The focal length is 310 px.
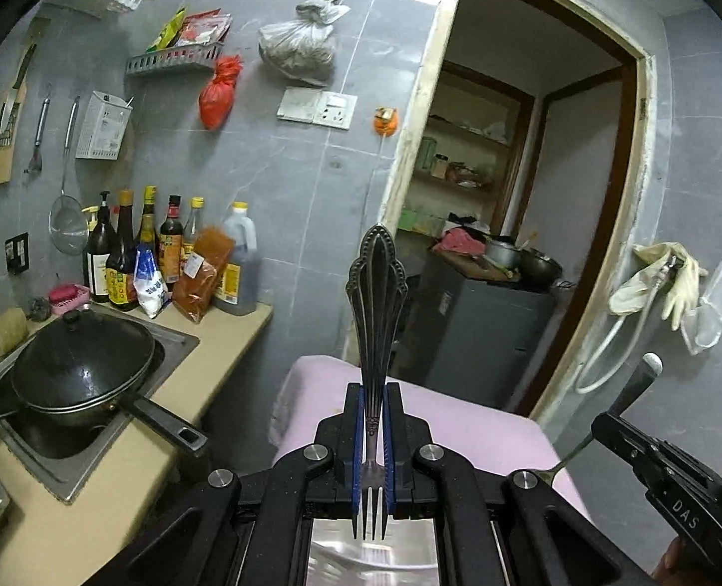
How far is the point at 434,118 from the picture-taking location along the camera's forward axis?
1.710 m

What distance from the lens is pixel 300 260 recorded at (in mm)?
736

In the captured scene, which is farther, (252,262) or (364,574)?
(252,262)

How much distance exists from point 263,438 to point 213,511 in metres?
1.024

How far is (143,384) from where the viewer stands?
38.5cm

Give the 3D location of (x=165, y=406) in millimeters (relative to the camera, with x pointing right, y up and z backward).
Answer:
(-294, -163, -367)

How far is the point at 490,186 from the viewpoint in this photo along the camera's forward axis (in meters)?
1.877

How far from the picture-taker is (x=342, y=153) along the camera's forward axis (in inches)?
25.61

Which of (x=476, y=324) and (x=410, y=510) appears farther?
(x=476, y=324)

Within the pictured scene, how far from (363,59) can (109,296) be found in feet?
2.649

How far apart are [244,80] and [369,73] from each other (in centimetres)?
30.4

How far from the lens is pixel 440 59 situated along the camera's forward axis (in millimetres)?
572

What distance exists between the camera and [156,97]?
57.7cm

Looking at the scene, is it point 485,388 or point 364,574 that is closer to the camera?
point 364,574

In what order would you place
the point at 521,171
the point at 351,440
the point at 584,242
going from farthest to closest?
the point at 521,171 → the point at 584,242 → the point at 351,440

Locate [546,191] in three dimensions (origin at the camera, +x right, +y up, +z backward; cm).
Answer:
(102.4, 58.5, -142.0)

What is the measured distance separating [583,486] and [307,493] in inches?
44.27

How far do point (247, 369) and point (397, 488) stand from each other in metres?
0.863

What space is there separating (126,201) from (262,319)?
0.431m

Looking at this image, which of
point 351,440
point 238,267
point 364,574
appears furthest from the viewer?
point 238,267

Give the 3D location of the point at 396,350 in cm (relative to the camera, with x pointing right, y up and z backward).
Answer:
(21.3, -34.5, -180.4)

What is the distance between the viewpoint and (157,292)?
0.584 m

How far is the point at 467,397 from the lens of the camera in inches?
51.06
